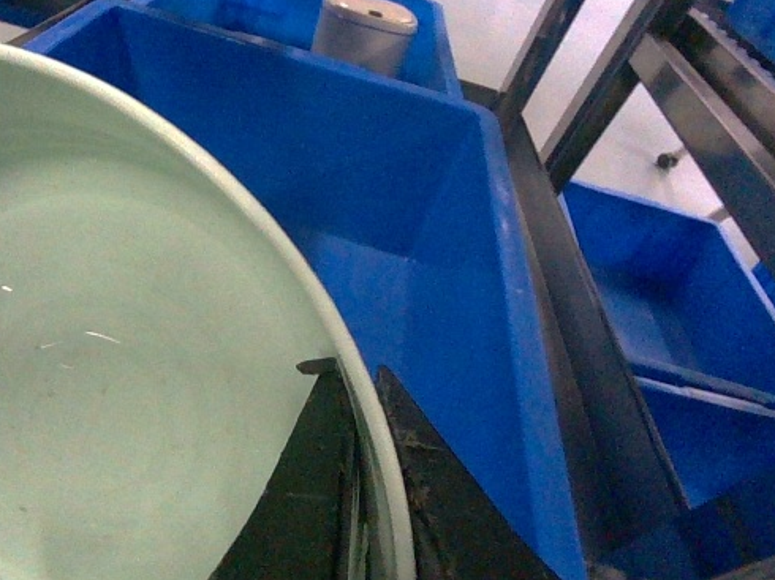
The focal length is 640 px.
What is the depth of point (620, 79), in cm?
87.5
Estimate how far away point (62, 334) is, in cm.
11.4
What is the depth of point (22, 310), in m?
0.11
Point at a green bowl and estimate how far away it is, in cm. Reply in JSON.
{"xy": [19, 353], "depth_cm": 11.5}
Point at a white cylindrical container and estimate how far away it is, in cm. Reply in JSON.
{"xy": [362, 24], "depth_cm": 82.7}
